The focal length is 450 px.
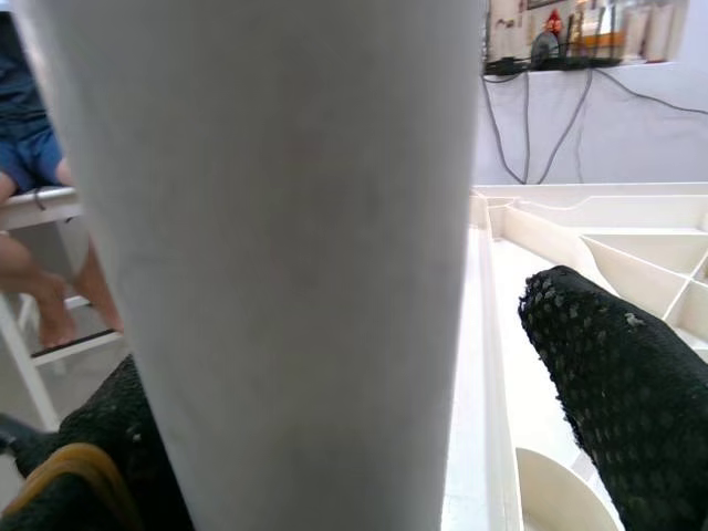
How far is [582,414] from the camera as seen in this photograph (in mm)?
74

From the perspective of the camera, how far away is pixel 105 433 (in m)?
0.062

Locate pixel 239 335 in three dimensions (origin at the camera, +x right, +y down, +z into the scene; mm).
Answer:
(-14, 10, 55)

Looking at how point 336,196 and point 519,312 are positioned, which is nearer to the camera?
point 336,196

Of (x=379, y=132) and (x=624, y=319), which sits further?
(x=624, y=319)

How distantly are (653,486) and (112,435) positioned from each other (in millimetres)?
76

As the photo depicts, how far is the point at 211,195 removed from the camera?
0.049 metres

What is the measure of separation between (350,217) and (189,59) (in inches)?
0.92

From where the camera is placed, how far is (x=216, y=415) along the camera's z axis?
61 millimetres

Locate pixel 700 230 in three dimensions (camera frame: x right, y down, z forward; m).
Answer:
(0.269, -0.022, 0.345)

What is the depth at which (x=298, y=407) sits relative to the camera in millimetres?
60

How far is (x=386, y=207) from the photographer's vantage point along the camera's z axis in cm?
5.2

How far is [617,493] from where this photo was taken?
68 millimetres

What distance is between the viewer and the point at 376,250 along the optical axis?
54 millimetres

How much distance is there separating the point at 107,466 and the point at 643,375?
76 millimetres

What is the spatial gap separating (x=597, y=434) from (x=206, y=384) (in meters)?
0.060

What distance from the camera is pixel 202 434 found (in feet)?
0.205

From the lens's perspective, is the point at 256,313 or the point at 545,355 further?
the point at 545,355

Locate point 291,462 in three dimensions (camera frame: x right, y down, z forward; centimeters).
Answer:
(-0.9, 2.9, 6.4)

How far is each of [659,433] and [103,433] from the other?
0.252 ft
